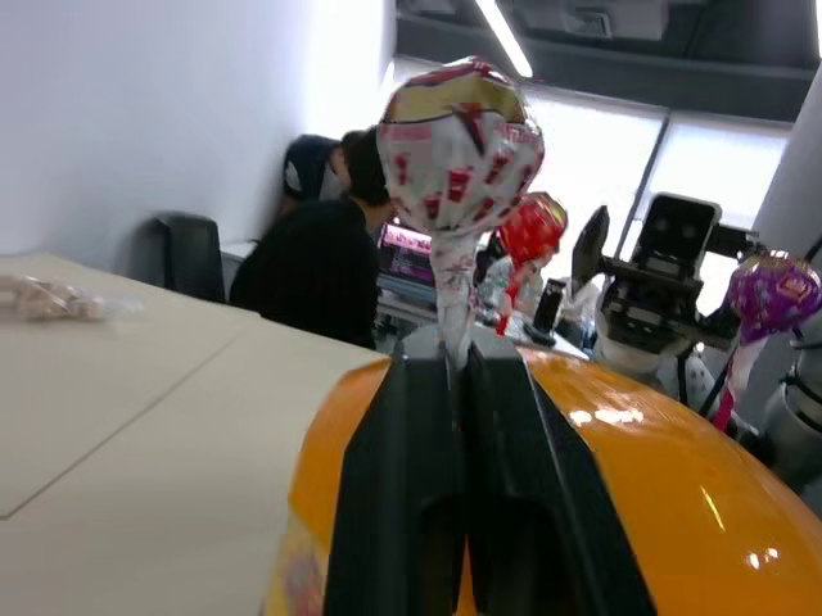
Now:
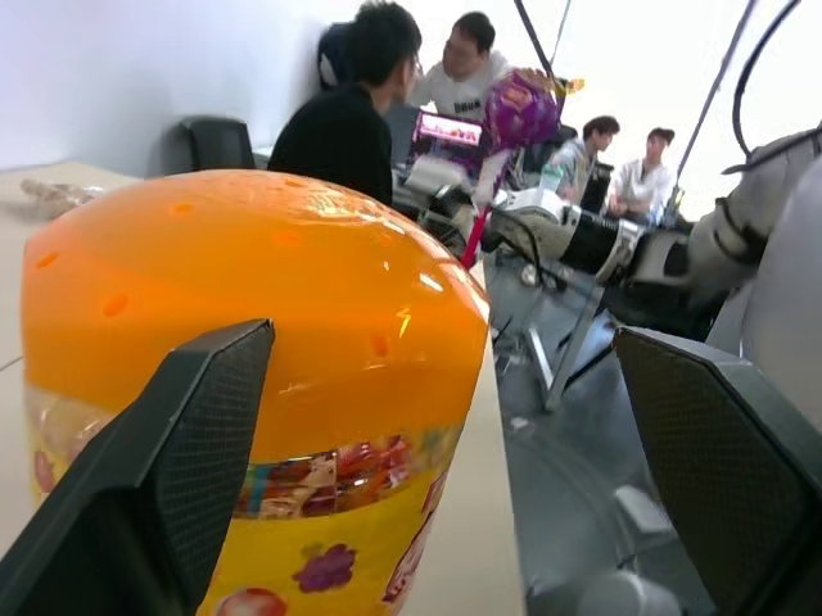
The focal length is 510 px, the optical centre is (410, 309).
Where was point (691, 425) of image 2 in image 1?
on the gripper
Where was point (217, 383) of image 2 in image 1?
on the gripper
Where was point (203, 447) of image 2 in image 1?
on the gripper
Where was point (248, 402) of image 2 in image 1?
on the gripper
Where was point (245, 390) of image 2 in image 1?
on the gripper
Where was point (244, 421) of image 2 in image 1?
on the gripper
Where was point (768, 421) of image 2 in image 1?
on the gripper
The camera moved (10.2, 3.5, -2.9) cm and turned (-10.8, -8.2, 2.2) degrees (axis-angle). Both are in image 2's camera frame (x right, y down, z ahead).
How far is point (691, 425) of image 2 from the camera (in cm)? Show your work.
In image 1: it moves with the camera, so can't triangulate
Depth ≈ 7.6 cm
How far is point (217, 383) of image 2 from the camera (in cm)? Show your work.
In image 1: it moves with the camera, so can't triangulate
Depth ≈ 7.3 cm
